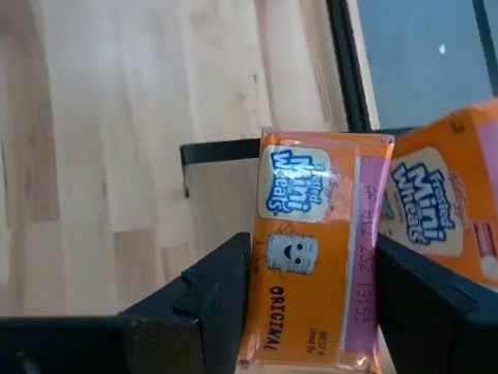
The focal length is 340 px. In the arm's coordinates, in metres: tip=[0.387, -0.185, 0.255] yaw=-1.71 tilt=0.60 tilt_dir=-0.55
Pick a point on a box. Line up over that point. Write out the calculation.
Box: pixel (310, 249)
Where the gripper would land: (312, 244)
Offset right in the picture ~ -0.006 m
Offset up in the picture ~ -0.002 m
Picture right, in the arm's axes = (cos(yaw), sin(yaw)) = (cos(-1.71), sin(-1.71)) = (-0.139, -0.990)
Picture up, in the arm's axes = (-sin(yaw), cos(yaw)) = (0.990, -0.139)
Move = offset right * picture right + offset up * picture up = -0.006 * (-0.139, -0.990) + (-0.002) * (0.990, -0.139) = (-0.001, 0.006) m
Target = tip + move = (0.387, -0.185) + (-0.001, 0.006) = (0.386, -0.179) m
Distance to move = sqrt((-0.001)**2 + 0.006**2) = 0.006 m
Lined up already (within 0.02 m)? 0.006 < 0.02, so yes
